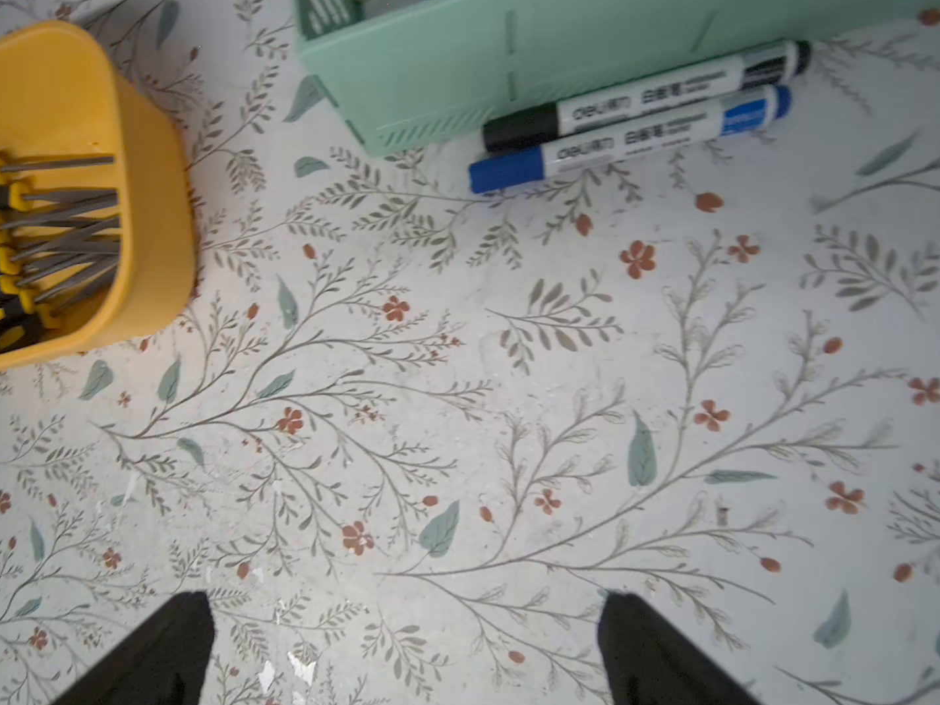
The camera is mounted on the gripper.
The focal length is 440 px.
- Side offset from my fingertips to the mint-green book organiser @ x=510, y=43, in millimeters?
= right: 40
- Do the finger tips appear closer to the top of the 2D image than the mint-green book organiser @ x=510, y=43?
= no
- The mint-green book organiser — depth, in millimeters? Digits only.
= 184
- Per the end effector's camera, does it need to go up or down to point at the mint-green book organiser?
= up
